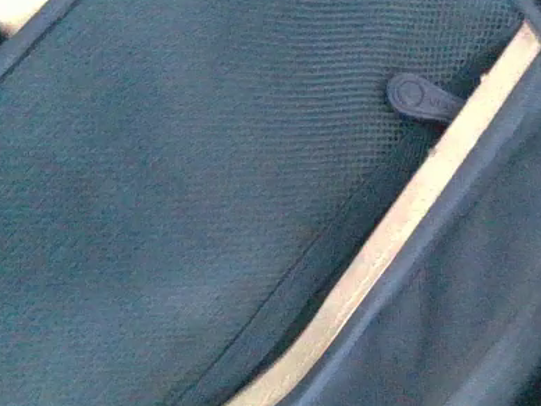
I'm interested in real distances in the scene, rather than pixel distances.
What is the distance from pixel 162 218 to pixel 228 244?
0.075ft

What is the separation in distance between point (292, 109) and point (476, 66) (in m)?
0.073

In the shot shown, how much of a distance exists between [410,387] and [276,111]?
107 mm

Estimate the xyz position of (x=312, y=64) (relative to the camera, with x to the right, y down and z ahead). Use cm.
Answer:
(1.5, -4.8, 19.2)

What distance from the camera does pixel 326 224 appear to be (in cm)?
18.9

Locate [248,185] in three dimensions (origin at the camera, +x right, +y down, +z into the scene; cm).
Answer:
(-0.7, -0.6, 18.5)

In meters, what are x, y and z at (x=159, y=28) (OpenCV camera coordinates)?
(-0.035, -0.056, 0.184)

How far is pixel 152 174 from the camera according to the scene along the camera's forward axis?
0.181m

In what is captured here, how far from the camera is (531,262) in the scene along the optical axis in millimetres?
188

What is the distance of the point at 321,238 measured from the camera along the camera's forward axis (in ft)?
0.617

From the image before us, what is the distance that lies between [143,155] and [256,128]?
0.037 meters

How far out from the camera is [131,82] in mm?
182

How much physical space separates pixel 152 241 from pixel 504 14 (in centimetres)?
15.2

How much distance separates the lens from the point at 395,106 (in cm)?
19.2

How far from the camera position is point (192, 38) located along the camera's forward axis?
0.611 feet

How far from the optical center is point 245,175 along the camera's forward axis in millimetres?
185

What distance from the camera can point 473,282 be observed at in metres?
0.190

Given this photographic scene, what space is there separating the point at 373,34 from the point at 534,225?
0.298ft
